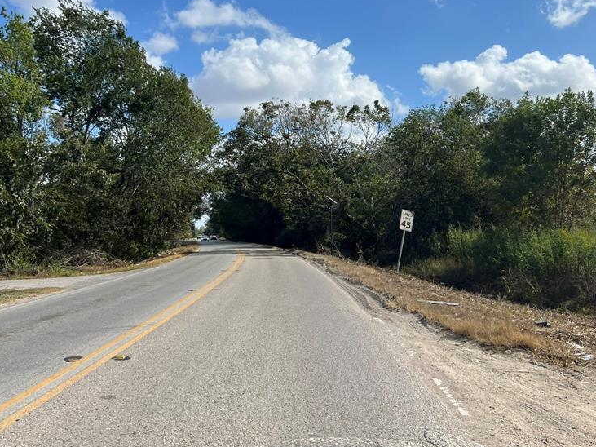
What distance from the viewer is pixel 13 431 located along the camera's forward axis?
450 centimetres

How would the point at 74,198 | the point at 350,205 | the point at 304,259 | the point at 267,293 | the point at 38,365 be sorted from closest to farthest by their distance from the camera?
1. the point at 38,365
2. the point at 267,293
3. the point at 74,198
4. the point at 304,259
5. the point at 350,205

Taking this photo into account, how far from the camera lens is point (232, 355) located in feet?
24.4

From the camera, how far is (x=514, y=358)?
7698 millimetres

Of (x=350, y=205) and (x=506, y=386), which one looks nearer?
(x=506, y=386)

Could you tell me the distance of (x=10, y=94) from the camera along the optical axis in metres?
22.4

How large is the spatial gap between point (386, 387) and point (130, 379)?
2.90 metres

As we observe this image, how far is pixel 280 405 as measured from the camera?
5304mm

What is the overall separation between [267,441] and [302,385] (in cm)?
164

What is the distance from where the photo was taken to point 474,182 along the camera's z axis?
99.3 ft

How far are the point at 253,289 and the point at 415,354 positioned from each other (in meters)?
8.56

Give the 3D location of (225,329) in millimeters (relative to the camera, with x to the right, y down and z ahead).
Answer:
(-1267, 1834, 9361)

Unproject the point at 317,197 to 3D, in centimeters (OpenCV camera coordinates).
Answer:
(160, -213, 4407)

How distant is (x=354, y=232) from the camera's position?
41586mm

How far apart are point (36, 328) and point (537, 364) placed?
823 centimetres

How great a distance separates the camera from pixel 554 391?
20.0ft

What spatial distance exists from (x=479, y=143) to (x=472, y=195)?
315cm

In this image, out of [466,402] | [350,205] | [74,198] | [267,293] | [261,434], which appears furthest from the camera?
[350,205]

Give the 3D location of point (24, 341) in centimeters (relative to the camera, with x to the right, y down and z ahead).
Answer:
(-430, 185, 836)

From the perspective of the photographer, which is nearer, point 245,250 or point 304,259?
point 304,259

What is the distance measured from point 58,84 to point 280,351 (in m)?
29.0

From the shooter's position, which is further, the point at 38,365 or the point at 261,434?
the point at 38,365

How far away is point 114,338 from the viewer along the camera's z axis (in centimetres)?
836
